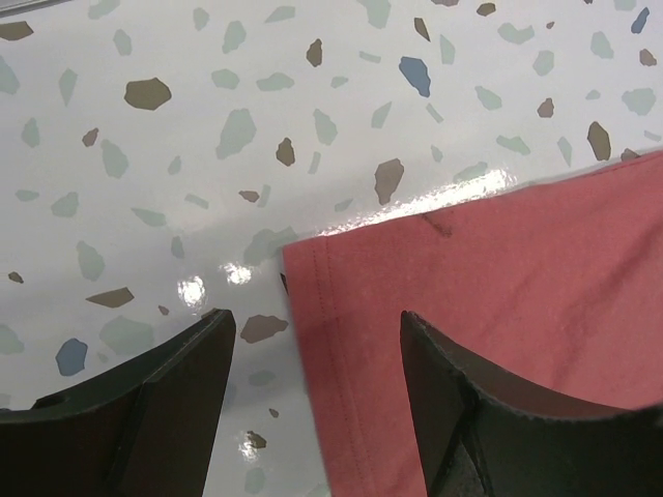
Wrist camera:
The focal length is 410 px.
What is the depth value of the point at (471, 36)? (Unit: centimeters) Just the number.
19.8
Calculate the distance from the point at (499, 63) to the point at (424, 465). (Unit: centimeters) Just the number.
18.6
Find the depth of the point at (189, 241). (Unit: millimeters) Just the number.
177
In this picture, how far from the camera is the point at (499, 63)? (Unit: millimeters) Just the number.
200
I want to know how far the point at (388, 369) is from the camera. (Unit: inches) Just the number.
7.5
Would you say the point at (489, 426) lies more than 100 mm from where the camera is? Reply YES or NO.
NO
